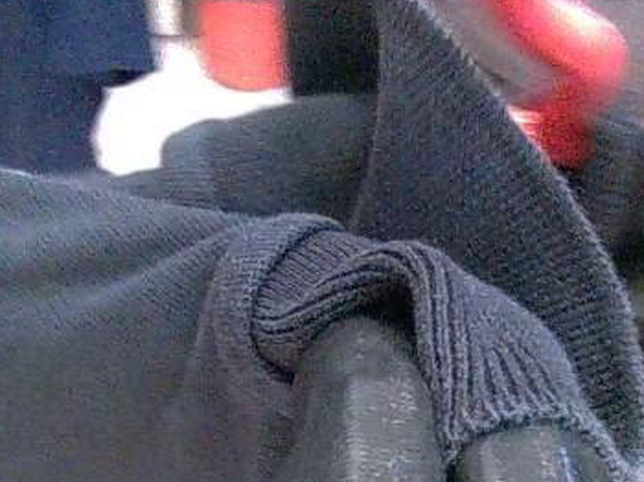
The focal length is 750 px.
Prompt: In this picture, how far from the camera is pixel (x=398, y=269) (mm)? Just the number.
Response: 80

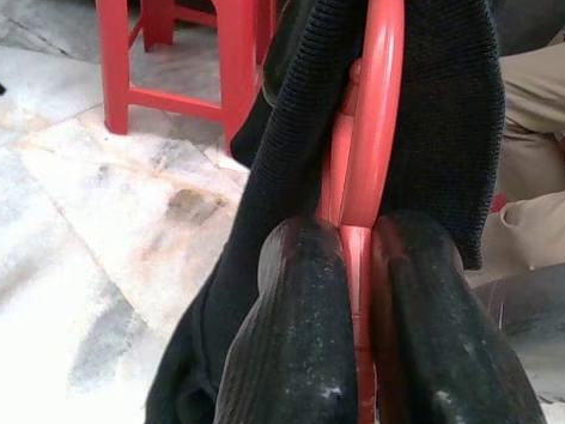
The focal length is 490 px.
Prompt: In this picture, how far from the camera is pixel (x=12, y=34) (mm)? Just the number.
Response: 1214

